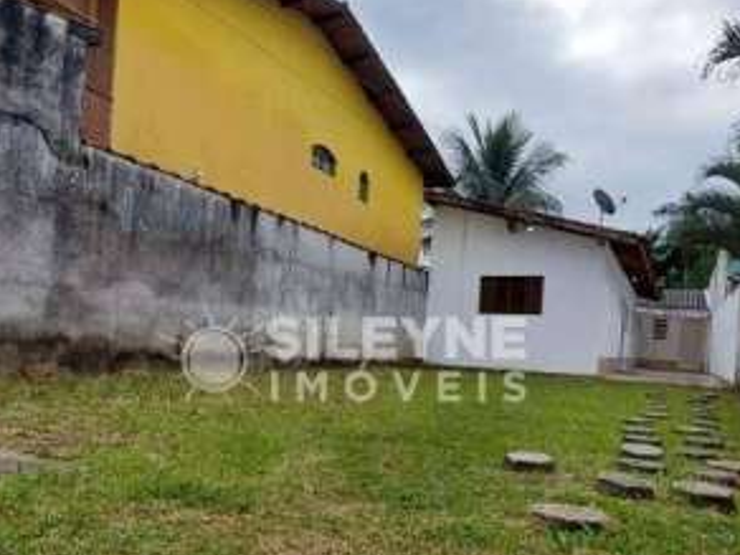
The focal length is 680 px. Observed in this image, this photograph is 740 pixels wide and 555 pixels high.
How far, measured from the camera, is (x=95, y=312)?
6812 mm

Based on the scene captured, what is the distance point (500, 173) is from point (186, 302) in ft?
50.5

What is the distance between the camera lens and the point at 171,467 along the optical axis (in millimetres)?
3254

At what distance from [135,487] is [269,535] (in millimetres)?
789

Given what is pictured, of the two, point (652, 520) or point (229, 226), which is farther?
point (229, 226)

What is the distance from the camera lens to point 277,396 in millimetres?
7036

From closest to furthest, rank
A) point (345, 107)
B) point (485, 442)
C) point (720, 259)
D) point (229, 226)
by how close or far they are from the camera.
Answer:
1. point (485, 442)
2. point (229, 226)
3. point (345, 107)
4. point (720, 259)

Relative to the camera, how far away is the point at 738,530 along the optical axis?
2729mm

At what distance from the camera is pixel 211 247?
847 centimetres

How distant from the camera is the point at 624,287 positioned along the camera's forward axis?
16234 millimetres

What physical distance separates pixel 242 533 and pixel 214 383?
18.3ft

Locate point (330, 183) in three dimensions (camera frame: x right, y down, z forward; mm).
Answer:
(-796, -1739, 13499)

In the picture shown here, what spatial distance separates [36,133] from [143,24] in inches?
139

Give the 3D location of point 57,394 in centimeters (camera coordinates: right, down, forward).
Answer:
(-267, 101, 562)

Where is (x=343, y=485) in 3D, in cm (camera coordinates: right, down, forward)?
(-13, 102, 322)

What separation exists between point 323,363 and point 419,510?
8139 millimetres

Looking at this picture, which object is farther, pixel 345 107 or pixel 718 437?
pixel 345 107

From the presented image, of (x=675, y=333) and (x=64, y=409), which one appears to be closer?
(x=64, y=409)

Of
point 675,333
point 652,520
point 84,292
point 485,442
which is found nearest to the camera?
point 652,520

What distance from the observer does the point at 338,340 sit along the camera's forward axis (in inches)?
451

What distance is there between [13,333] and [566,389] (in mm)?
7351

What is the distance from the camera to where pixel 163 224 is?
772cm

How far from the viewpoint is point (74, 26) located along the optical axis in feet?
21.6
